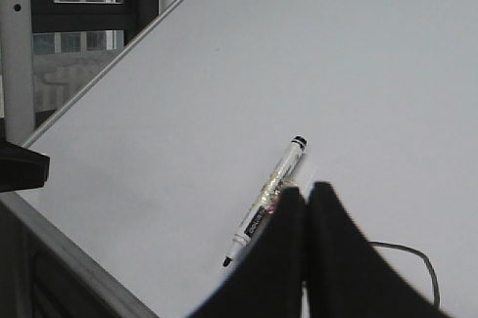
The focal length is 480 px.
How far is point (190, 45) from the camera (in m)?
0.719
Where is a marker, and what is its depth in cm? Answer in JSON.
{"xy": [253, 218], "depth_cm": 42.6}
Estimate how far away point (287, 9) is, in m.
0.683
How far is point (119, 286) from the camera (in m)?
0.461
